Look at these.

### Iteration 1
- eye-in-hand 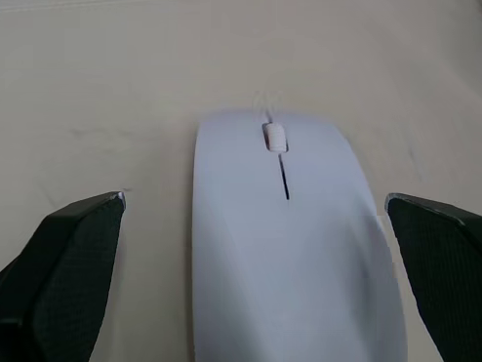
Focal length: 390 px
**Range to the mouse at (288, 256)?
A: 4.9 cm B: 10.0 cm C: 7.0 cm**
B

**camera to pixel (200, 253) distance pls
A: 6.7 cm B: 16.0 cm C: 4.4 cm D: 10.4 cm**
D

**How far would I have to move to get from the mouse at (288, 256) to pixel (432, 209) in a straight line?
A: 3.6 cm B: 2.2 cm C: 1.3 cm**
A


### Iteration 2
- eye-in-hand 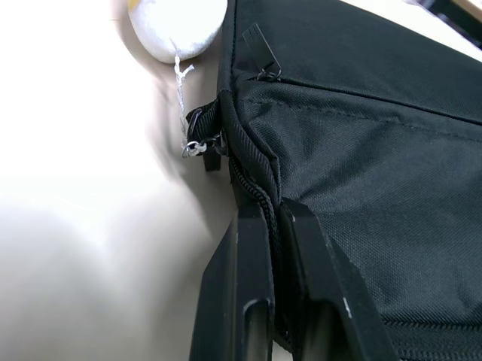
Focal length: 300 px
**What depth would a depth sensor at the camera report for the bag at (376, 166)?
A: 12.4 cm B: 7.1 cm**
A

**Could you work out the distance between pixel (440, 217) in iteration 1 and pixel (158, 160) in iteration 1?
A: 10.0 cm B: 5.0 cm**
A

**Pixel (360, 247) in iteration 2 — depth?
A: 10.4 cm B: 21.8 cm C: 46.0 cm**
A

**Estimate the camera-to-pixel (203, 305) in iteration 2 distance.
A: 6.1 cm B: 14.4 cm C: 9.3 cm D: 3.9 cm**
A

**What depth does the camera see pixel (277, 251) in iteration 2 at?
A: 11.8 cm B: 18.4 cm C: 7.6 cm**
C

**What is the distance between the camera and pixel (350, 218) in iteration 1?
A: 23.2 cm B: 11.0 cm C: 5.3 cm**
B

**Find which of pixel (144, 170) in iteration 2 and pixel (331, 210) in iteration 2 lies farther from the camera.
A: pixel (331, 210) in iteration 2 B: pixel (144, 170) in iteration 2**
B

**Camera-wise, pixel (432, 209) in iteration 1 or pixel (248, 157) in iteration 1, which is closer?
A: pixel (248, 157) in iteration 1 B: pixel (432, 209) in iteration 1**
B

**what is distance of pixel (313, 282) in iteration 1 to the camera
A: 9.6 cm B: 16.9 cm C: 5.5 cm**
A

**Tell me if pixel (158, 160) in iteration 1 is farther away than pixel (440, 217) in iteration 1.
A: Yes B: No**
A

